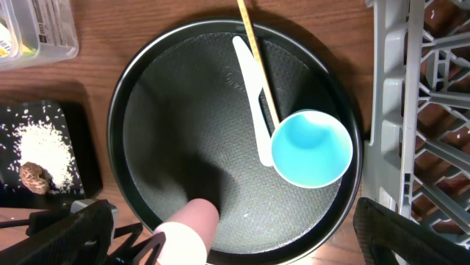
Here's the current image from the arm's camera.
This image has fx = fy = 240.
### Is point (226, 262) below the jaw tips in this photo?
Yes.

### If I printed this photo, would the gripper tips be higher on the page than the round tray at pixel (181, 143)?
No.

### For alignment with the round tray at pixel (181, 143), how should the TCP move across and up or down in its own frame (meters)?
Left: 0.078m, down: 0.093m.

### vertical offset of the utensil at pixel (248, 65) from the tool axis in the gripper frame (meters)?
Up: 0.022m.

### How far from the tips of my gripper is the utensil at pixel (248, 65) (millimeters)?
236mm.

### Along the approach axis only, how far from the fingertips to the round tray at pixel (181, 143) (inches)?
9.6in.

